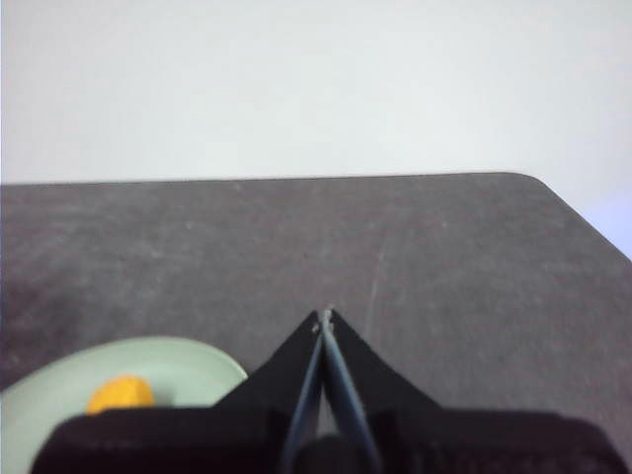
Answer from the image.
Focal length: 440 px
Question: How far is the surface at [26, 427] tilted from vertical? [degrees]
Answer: 71

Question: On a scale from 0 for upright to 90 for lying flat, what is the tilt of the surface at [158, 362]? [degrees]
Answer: 49

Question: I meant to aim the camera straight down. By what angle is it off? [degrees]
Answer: 63

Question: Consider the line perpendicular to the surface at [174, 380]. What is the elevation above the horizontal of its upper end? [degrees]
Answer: 70

